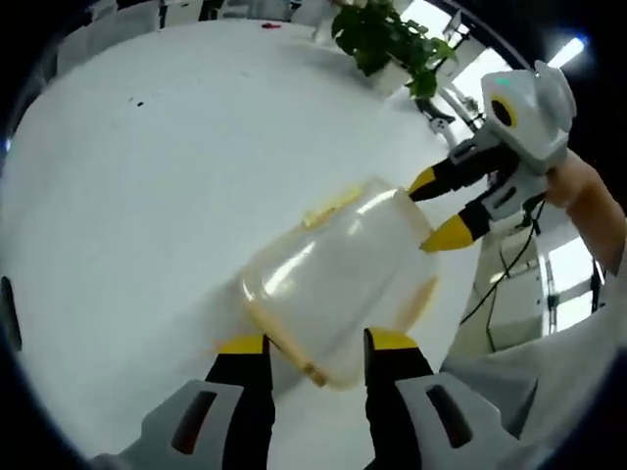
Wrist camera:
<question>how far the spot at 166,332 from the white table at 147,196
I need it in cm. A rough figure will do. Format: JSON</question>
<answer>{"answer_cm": 13}</answer>
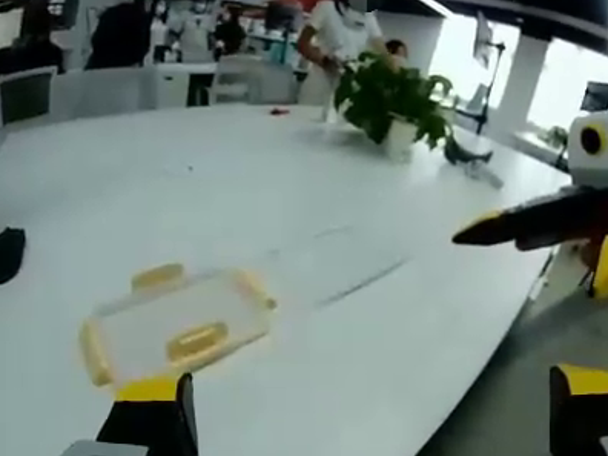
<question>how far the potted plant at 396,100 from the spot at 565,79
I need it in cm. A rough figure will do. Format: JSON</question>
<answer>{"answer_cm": 513}</answer>
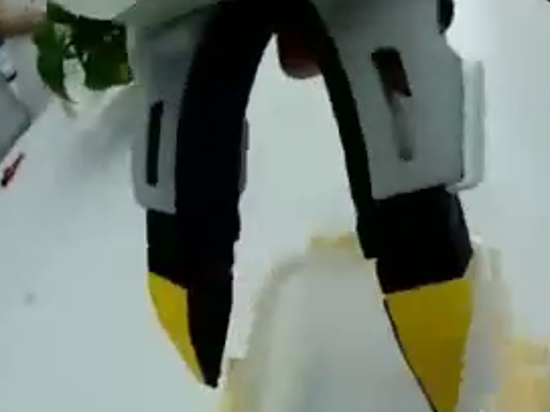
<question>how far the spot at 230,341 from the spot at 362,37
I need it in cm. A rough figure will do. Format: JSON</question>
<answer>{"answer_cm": 23}</answer>
